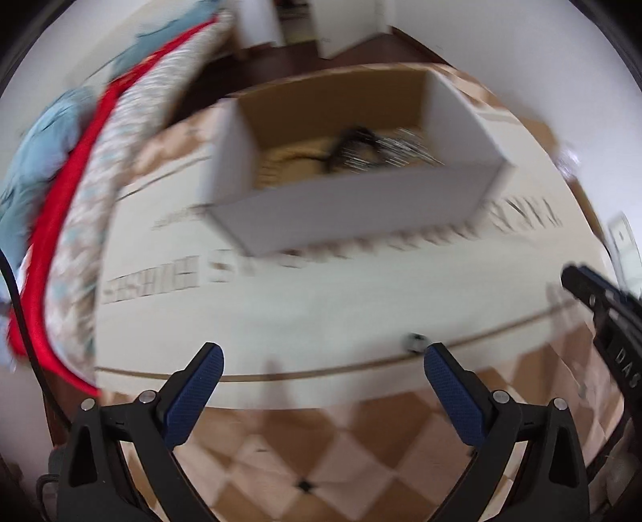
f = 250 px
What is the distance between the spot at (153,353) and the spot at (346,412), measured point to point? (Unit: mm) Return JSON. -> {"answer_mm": 167}
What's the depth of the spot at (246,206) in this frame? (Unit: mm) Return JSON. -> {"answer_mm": 123}
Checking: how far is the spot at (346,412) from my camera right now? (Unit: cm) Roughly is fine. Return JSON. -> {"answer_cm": 14}
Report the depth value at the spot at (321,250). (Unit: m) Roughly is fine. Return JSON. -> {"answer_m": 0.18}
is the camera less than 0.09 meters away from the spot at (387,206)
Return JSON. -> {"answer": false}
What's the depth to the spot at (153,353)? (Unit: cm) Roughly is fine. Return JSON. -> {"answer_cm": 17}
